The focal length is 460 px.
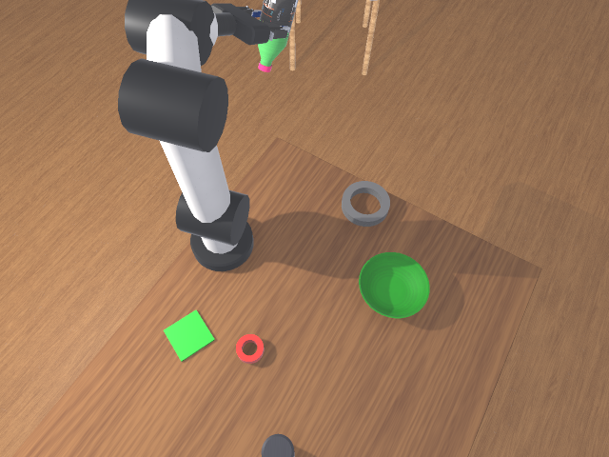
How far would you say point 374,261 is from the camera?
1.016 m

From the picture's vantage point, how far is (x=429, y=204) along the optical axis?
6.718 feet

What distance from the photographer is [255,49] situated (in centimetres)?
251.0

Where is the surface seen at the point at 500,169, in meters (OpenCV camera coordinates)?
(0.915, -0.272, 2.145)

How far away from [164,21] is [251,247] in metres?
0.492

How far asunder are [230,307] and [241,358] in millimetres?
120

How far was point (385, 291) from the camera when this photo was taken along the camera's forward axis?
3.320 feet

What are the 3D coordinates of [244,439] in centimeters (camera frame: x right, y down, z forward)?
(-11.4, 39.7, 86.9)

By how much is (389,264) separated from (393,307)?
0.096 metres

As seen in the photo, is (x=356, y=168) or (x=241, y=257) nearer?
(x=241, y=257)

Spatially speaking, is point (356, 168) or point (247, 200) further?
point (356, 168)

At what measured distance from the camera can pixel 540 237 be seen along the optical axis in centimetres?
197.6

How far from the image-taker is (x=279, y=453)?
0.738 meters

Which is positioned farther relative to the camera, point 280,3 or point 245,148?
point 245,148

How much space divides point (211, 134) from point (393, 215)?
577 millimetres

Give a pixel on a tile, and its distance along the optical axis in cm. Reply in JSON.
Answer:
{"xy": [188, 335], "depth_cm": 95.7}

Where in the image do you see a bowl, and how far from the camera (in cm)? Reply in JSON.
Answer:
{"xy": [394, 285], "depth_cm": 102.0}

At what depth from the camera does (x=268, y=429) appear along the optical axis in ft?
2.879

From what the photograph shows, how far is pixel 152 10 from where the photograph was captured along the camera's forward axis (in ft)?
2.469
